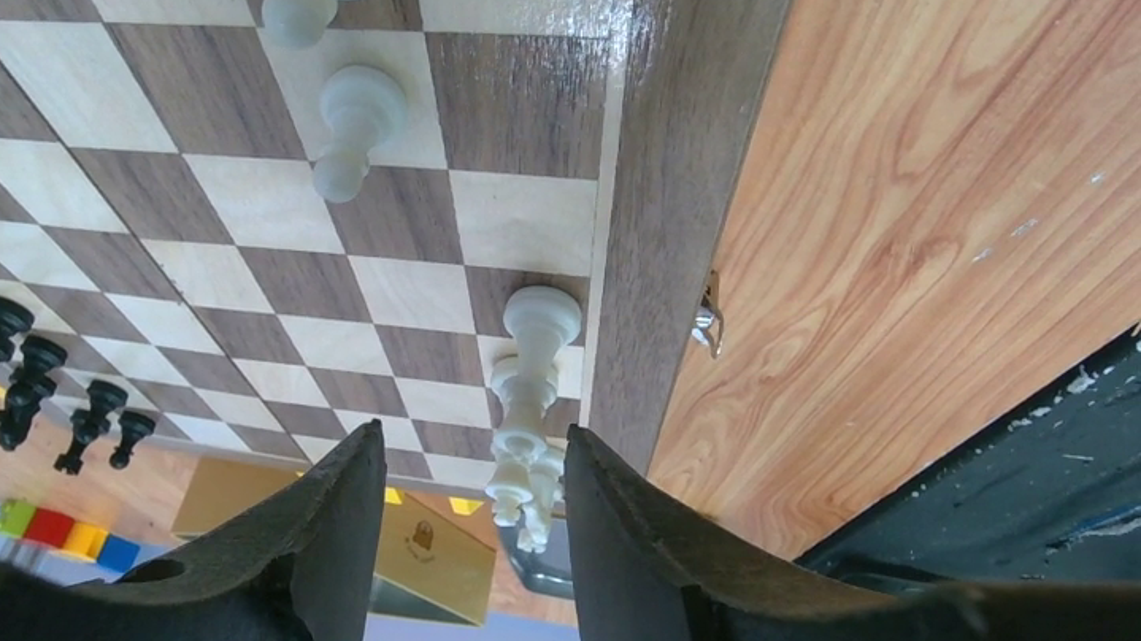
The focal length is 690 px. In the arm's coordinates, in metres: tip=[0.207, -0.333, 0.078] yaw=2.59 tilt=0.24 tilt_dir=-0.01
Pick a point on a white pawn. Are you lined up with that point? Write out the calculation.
White pawn: pixel (362, 100)
Where the gripper would land: (506, 308)
Offset right in the picture ≈ -0.028 m
Offset up in the picture ≈ 0.058 m
Picture right, in the arm's axes = (cos(yaw), sin(yaw)) = (cos(2.59), sin(2.59)) = (-0.852, 0.524)
Picture up, in the arm's axes = (-sin(yaw), cos(yaw)) = (-0.524, -0.852)
Move = offset right × picture right + offset up × picture up = -0.028 × (-0.852, 0.524) + 0.058 × (-0.524, -0.852) = (-0.007, -0.064) m
Goal = tip + move = (0.207, -0.333) + (-0.007, -0.064) = (0.200, -0.397) m
Distance to move = √((-0.007)² + (-0.064)²) = 0.064 m
Lined up (within 0.02 m)? 0.064 ≥ 0.02, so no
